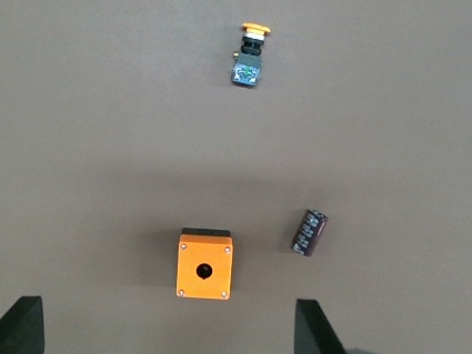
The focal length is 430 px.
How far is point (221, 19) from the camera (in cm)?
58.3
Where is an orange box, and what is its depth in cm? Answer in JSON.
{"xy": [204, 262], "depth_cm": 56.9}
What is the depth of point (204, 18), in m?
0.583
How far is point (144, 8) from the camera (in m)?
0.582
